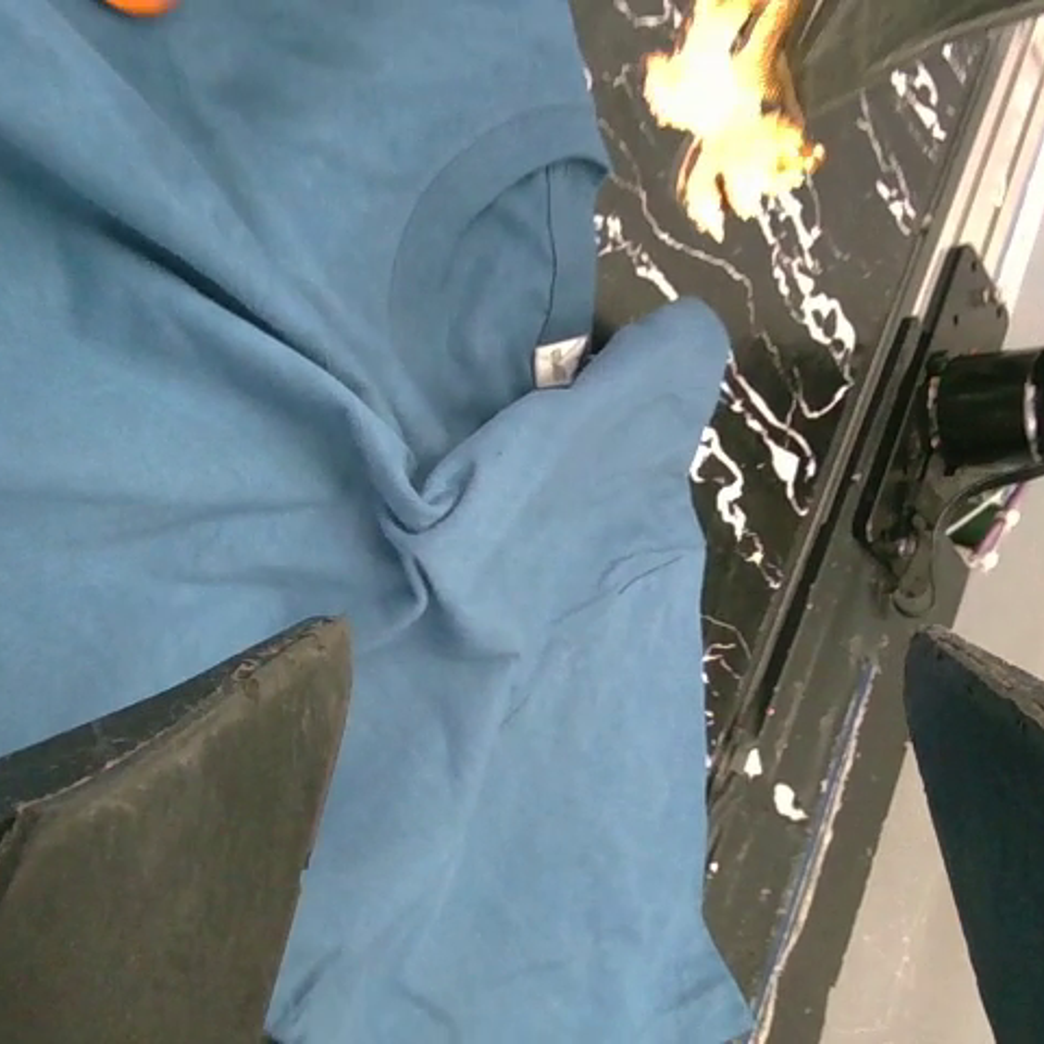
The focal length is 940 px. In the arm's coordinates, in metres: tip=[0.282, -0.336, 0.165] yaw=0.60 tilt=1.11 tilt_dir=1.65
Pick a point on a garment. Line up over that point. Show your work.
Garment: at (164, 262)
Where the gripper would land: (258, 603)
Offset right in the picture ≈ -0.028 m
Offset up in the picture ≈ 0.082 m
Picture right, in the arm's axes = (cos(yaw), sin(yaw)) = (cos(0.60), sin(0.60)) = (0.825, 0.565)
Picture up, in the arm's axes = (-sin(yaw), cos(yaw)) = (-0.565, 0.825)
Move = offset right × picture right + offset up × picture up = -0.028 × (0.825, 0.565) + 0.082 × (-0.565, 0.825) = (-0.069, 0.052) m
Target = tip + move = (0.282, -0.336) + (-0.069, 0.052) = (0.213, -0.284) m
Distance to move = √((-0.069)² + 0.052²) = 0.086 m
Already lined up (within 0.02 m)? 0.086 ≥ 0.02, so no
